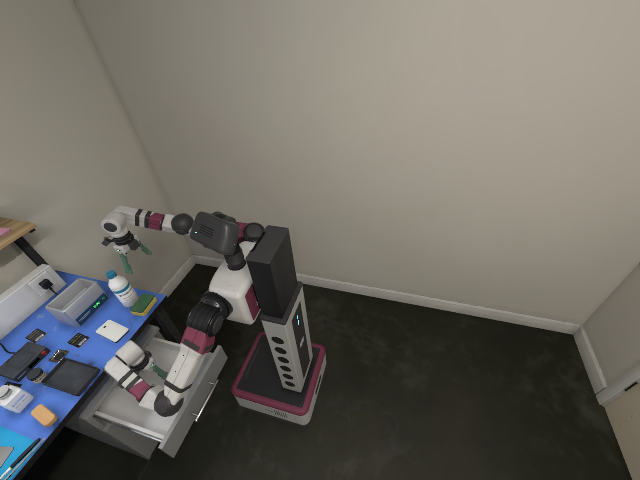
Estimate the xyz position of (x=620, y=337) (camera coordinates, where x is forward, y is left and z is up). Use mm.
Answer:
(1555, -1566, -508)

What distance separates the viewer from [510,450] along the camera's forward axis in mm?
1484

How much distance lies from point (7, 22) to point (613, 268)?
304.7 cm

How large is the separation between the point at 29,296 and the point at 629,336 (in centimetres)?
285.7

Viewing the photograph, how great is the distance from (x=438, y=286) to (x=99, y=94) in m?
2.324

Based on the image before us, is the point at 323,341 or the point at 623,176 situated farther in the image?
the point at 323,341

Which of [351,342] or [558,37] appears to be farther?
[351,342]

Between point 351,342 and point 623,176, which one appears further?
point 351,342

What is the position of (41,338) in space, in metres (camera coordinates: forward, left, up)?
(1.238, 1.156, -0.409)

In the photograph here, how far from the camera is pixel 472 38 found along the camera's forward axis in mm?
1125

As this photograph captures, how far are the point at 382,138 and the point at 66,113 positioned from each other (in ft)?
5.203

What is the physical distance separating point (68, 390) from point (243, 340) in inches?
41.14

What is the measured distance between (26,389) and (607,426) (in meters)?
2.619

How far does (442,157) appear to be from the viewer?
4.734 feet

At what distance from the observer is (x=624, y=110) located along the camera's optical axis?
1136 mm

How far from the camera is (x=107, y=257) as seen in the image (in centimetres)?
182.3

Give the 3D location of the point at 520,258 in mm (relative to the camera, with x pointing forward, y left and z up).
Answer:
(1685, -1133, -105)

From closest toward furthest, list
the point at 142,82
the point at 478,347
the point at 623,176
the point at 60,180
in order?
the point at 623,176 → the point at 60,180 → the point at 142,82 → the point at 478,347

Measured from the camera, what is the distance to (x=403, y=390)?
172.7cm

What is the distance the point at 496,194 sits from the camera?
1486 millimetres

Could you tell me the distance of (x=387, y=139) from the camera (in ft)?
4.794

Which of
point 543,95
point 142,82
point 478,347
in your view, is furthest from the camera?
point 478,347

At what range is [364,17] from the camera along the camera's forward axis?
3.857 feet
